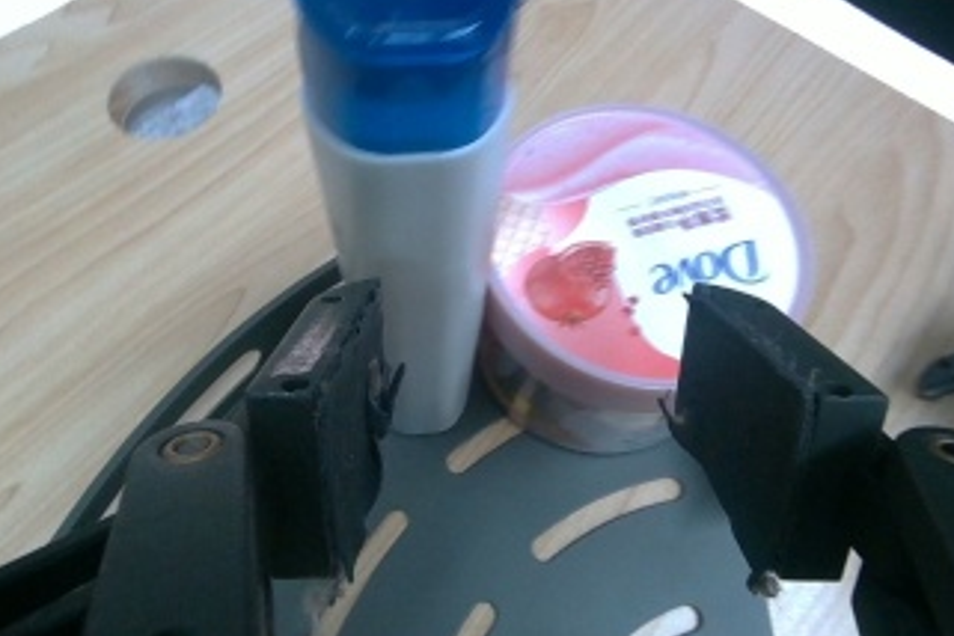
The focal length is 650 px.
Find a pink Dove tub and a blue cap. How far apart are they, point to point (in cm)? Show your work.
Pink Dove tub: pixel (649, 212), depth ~ 18.6 cm
Blue cap: pixel (408, 16), depth ~ 8.1 cm
Offset across the image ~ 5.9 cm
Depth offset = 18.6 - 8.1 = 10.5 cm
Total distance = sqrt(offset across the image**2 + depth offset**2) = sqrt(5.9**2 + 10.5**2) = 12.0 cm
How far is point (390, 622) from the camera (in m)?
0.199
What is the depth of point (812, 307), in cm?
26.0
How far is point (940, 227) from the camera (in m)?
0.282
